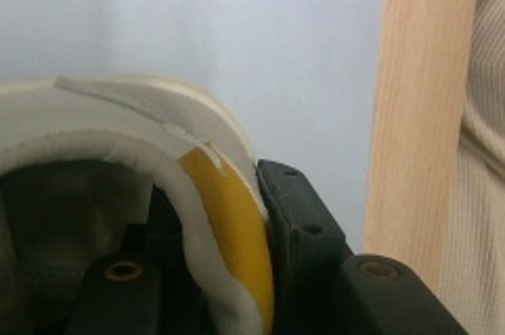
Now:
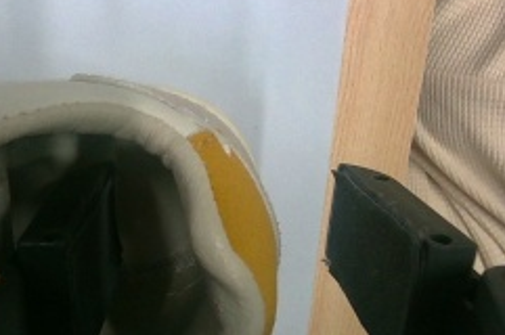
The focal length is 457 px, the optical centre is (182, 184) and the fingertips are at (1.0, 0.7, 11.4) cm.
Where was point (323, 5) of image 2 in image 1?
out of view
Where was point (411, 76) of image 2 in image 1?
[456, 54]
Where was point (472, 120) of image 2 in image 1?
out of view
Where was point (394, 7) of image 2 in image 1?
out of view
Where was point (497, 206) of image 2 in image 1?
out of view
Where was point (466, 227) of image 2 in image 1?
out of view
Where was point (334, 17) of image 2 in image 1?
out of view
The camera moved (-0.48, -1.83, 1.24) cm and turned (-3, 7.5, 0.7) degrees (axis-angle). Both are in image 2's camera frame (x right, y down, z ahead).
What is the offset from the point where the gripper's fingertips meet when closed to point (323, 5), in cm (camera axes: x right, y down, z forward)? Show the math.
In image 1: out of view, so can't triangulate
Depth ≈ 12.5 cm
Right of the camera = (x − centre x) × depth ÷ focal length = (323 − 182) × 12.5 ÷ 457 = 3.9 cm
Down from the camera = (y − centre y) × depth ÷ focal length = (5 − 184) × 12.5 ÷ 457 = -4.9 cm
Offset = (right, down, depth) − fingertips = (3.9, -4.9, 12.5) − (1.0, 0.7, 11.4) = (2.9, -5.6, 1.1) cm
Between the fingers? no
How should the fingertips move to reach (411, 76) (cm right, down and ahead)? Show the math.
In image 1: (456, 54)
Lens distortion: small
Without the rotation = (456, 54) rotated by (3, -7.5, -0.7) degrees = (382, 34)
Parallax in y = 34 − 76 = -42 px
Pixels from centre = 34 − 184 = -150 px
Depth = (focal length × move down − pixels from centre × move ahead) ÷ parallax = (457 × (-1.83) − (-150) × 1.24) ÷ (-42) = (-836.31 − (-186)) ÷ (-42) = -650.31 ÷ (-42) = 15.5 cm
Right of the camera = (x − centre x) × depth ÷ focal length = (411 − 182) × 15.5 ÷ 457 = 7.8 cm
Down from the camera = (y − centre y) × depth ÷ focal length = (76 − 184) × 15.5 ÷ 457 = -3.7 cm
Offset = (right, down, depth) − fingertips = (7.8, -3.7, 15.5) − (1.0, 0.7, 11.4) = (6.8, -4.4, 4.1) cm
Between the fingers? no
